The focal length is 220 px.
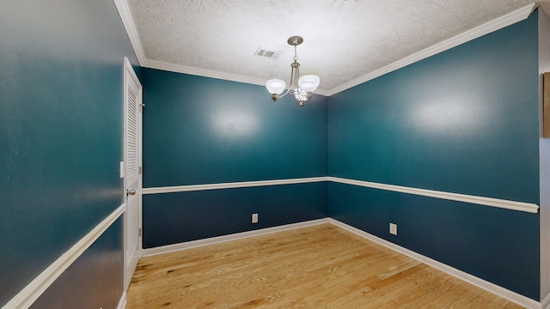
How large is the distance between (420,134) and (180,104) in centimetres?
313

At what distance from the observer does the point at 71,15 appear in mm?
990

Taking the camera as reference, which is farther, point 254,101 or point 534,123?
point 254,101

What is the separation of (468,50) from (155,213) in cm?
405

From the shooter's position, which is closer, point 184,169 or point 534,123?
point 534,123

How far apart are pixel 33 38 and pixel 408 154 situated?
129 inches

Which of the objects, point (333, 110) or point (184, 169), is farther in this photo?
point (333, 110)

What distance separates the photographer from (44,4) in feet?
2.57

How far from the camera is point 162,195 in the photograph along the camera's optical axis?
289 cm

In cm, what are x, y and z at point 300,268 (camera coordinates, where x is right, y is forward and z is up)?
(29, 250, -131)

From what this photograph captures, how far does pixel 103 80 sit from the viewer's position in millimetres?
1409

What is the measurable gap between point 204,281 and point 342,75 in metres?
3.29

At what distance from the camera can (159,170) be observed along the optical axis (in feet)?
9.44

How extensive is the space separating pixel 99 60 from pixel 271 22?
1.41 m

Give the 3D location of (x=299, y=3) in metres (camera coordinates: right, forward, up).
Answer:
(0.20, 1.75, 1.23)

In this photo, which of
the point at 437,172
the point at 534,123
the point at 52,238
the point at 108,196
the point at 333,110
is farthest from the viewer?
the point at 333,110

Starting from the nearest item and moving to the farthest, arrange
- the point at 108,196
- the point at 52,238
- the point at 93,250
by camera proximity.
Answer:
the point at 52,238 → the point at 93,250 → the point at 108,196

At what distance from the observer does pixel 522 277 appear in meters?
1.88

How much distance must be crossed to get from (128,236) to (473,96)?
371 centimetres

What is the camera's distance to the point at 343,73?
10.7ft

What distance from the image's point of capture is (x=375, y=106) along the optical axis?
10.6ft

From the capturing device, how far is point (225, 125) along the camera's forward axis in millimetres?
3250

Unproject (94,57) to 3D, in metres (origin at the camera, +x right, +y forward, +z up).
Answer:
(-1.04, 1.25, 0.56)
